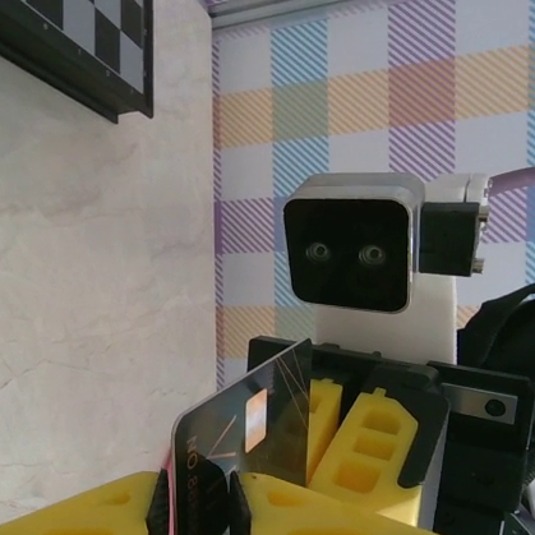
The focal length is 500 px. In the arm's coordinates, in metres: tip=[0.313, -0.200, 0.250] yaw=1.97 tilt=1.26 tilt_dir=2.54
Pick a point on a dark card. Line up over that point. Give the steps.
Dark card: pixel (249, 428)
Spot straight below the gripper: (200, 497)
Error right in the picture ~ 0.014 m
Error up in the picture ~ 0.010 m
Picture right, in the arm's axes = (cos(yaw), sin(yaw)) = (cos(1.97), sin(1.97)) = (-0.389, 0.921)
Picture up, in the arm's axes = (-sin(yaw), cos(yaw)) = (-0.921, -0.389)
Move = error right * picture right + error up * picture up = 0.014 * (-0.389, 0.921) + 0.010 * (-0.921, -0.389) = (-0.015, 0.009) m
Goal = tip + move = (0.313, -0.200) + (-0.015, 0.009) = (0.298, -0.191) m
Distance to move = sqrt((-0.015)**2 + 0.009**2) = 0.017 m
Lined up to begin with (within 0.02 m)? 0.017 < 0.02, so yes
